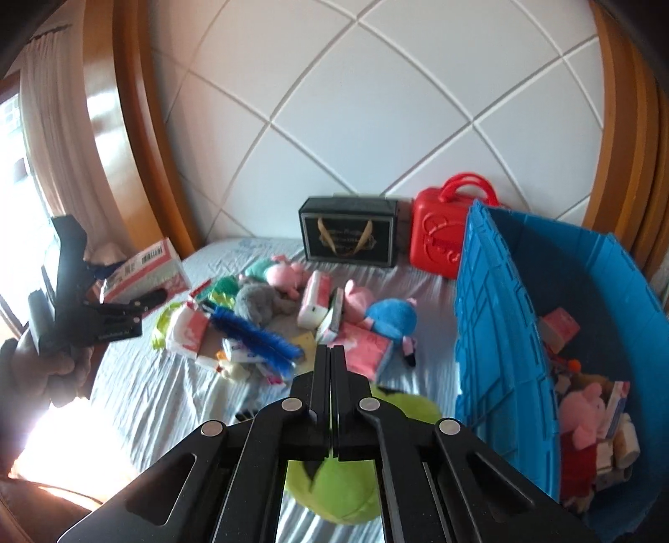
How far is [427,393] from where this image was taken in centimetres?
46.2

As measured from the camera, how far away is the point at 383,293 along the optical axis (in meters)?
0.687

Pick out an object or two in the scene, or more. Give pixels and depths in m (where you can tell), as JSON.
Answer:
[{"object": "red toy suitcase", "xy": [439, 234], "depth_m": 0.616}, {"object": "green plush toy", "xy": [343, 480]}, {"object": "blue brush", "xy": [255, 334], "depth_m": 0.557}, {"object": "pink pig plush", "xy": [586, 413]}, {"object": "white padded headboard", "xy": [376, 105], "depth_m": 0.575}, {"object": "blue crate", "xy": [501, 334], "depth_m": 0.240}]

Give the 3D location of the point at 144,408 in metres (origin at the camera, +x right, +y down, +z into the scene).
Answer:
(-0.455, 0.301, 0.460)

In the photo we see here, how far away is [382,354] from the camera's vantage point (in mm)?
482

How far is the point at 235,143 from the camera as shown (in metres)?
0.746

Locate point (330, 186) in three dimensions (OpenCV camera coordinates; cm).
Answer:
(0.0, -31.5, 78.3)

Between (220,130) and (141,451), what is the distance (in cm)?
97.7

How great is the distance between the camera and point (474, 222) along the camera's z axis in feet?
1.301

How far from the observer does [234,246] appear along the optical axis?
0.961 m

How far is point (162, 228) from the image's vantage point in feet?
3.015

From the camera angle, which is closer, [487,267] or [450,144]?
[487,267]

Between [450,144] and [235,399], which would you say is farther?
[450,144]

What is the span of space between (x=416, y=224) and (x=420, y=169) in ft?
0.583

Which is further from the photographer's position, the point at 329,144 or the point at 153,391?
the point at 329,144

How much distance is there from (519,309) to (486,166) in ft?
1.876

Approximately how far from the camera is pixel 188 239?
0.966 meters

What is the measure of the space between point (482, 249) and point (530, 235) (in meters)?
0.210
